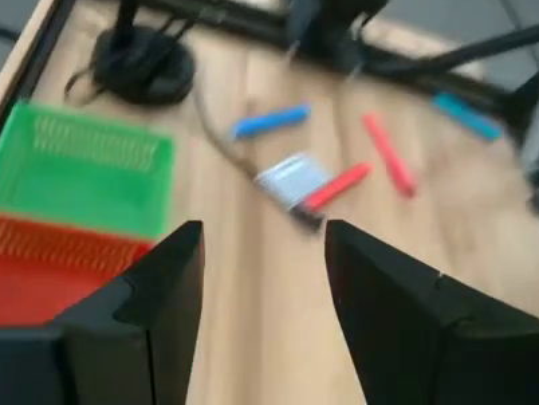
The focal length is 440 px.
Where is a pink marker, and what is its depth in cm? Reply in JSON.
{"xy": [402, 177], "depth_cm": 58.0}
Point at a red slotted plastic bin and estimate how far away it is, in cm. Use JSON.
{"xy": [20, 266], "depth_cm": 37.1}
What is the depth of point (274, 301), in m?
0.433
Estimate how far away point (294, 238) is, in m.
0.481
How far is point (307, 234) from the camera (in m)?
0.491
